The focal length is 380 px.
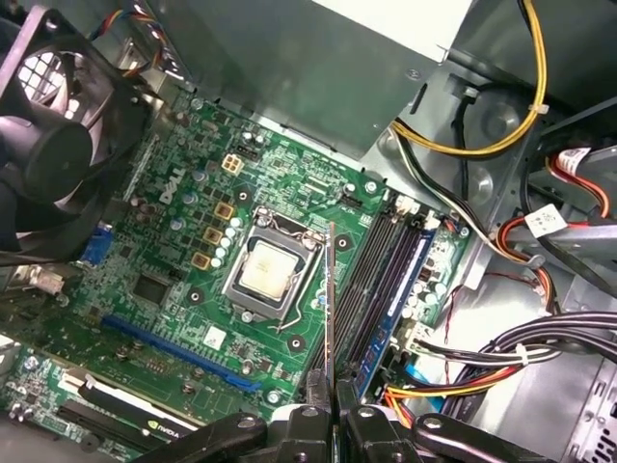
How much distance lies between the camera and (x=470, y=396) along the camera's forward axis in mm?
214

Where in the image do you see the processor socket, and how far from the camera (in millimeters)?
(265, 271), 255 millimeters

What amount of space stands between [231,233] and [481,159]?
164 millimetres

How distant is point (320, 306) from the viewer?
0.26 metres

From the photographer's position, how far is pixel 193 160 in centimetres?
26.1

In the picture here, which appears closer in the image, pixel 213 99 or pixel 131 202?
pixel 131 202

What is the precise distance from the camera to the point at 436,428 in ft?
0.31

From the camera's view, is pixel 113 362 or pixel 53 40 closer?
pixel 53 40

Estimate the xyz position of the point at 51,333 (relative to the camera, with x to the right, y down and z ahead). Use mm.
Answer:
(-135, 51, 200)

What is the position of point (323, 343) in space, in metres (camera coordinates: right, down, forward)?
(0.011, 0.071, 0.254)

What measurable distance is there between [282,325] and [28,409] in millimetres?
177

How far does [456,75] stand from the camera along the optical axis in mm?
282

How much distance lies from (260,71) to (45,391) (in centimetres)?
24.7

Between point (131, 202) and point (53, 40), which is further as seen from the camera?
point (131, 202)

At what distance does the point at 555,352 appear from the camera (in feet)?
0.69

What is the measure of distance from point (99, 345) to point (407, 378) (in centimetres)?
17.8

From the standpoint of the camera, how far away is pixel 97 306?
0.836ft

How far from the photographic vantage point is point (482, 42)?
9.88 inches
